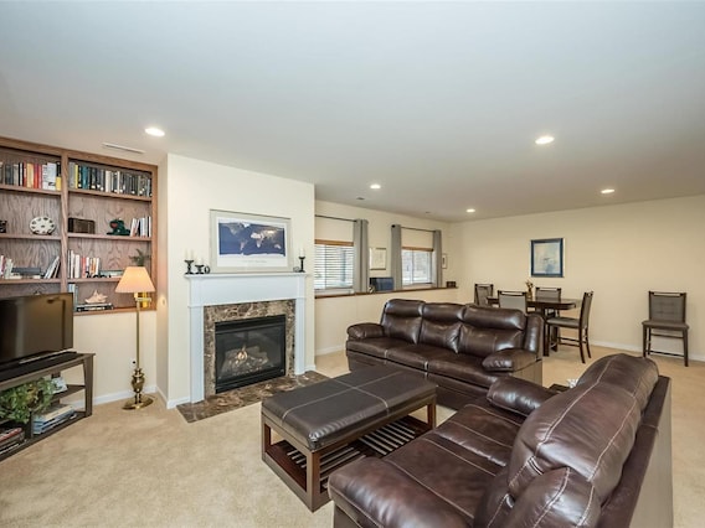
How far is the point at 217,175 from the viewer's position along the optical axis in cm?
362

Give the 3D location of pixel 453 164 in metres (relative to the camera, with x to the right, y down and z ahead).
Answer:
(1.07, -1.06, 3.56)

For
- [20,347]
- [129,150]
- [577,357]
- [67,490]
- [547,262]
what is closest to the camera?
[67,490]

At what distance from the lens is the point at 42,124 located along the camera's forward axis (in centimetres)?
265

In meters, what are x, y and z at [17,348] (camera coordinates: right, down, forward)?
(-2.63, 0.67, 2.69)

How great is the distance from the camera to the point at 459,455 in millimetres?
1619

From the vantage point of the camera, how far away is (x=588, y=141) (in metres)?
2.91

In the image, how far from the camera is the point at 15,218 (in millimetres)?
3151

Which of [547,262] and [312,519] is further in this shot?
[547,262]

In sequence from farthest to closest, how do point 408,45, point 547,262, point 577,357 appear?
1. point 547,262
2. point 577,357
3. point 408,45

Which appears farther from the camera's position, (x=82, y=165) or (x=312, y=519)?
(x=82, y=165)

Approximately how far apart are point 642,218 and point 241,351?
6.26 meters

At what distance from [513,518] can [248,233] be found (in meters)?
3.57

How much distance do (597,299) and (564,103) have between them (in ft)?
15.7

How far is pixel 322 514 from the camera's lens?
1.87 m

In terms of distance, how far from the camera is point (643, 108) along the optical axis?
2309 mm

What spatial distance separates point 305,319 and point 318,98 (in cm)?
284

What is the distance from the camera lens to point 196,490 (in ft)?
6.78

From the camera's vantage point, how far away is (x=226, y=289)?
367 cm

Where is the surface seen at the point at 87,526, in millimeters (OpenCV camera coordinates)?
(-1395, 1383, 1798)

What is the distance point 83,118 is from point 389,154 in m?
2.47

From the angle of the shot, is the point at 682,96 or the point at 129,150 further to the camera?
the point at 129,150

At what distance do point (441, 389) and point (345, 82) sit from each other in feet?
8.86
